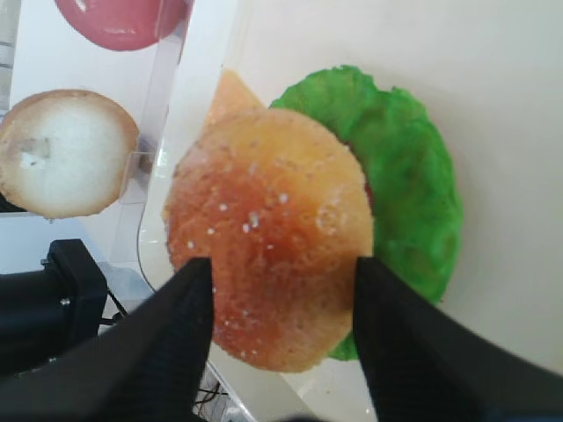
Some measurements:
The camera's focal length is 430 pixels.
Q: What's the straight-line gap from fingertip to the lettuce leaf at 385,127, in centimetres?
A: approximately 7.6 cm
